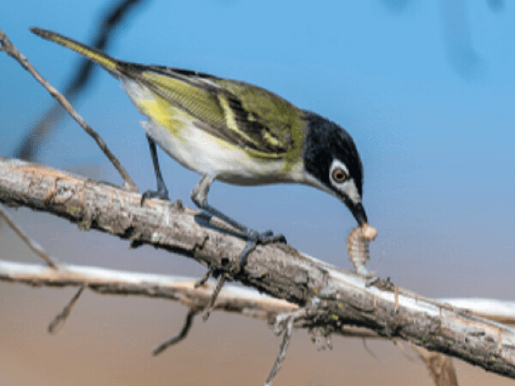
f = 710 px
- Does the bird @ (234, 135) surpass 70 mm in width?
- No
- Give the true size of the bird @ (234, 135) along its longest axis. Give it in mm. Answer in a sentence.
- The maximum extent of the bird @ (234, 135) is roughly 108 mm.
